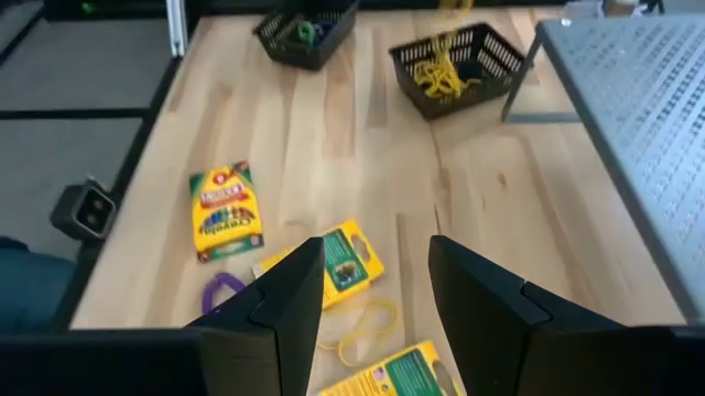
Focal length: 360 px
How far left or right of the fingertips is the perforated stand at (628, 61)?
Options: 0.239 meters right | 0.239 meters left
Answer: 0.239 meters right
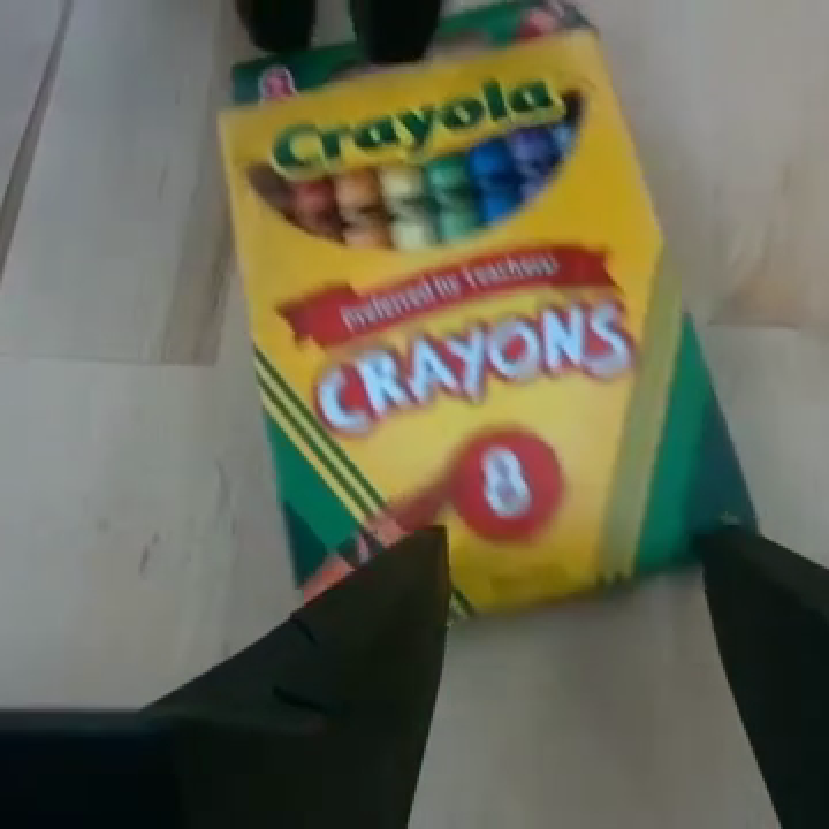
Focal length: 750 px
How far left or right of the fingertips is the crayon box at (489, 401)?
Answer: 0.014 meters left
